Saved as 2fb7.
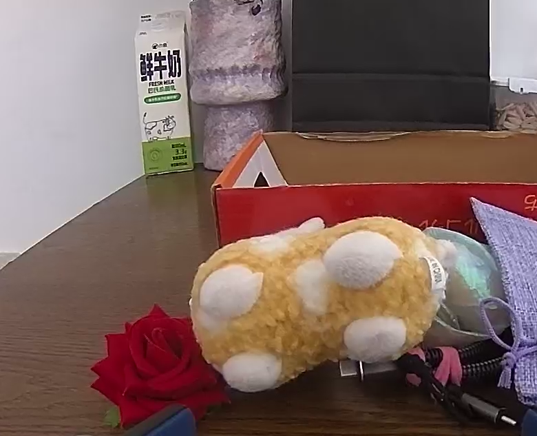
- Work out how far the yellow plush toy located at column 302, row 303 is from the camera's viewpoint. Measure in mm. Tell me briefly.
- Roughly 182mm.
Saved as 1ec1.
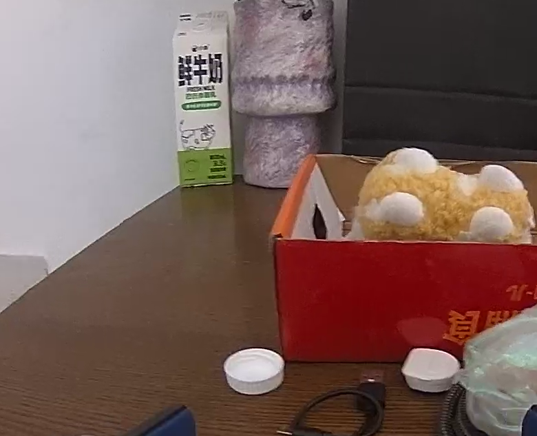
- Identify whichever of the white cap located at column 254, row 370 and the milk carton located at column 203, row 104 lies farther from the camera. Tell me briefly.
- Looks like the milk carton.
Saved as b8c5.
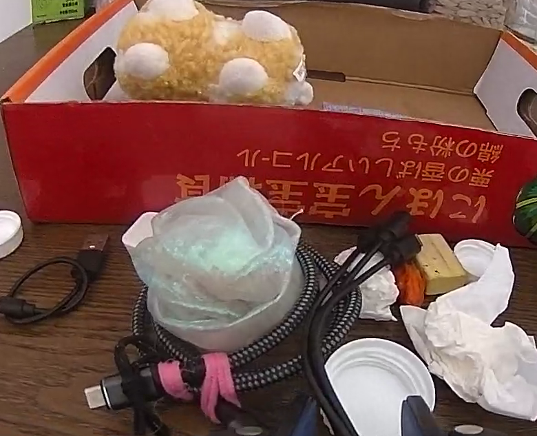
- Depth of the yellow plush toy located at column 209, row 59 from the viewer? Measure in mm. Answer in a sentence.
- It's roughly 247mm from the lens.
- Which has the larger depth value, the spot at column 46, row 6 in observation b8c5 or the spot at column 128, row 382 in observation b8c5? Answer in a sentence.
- I'd go with the spot at column 46, row 6 in observation b8c5.
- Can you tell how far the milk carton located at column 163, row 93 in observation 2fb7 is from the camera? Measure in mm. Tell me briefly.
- 698mm or so.
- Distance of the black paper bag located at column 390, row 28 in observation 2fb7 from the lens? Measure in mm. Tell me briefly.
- Estimated at 608mm.
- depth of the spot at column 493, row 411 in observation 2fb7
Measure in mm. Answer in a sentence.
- The spot at column 493, row 411 in observation 2fb7 sits about 178mm away.
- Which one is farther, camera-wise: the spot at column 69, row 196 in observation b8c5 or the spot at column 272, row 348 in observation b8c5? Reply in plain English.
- The spot at column 69, row 196 in observation b8c5, by depth.
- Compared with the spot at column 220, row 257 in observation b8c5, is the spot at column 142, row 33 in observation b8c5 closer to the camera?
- Nope.
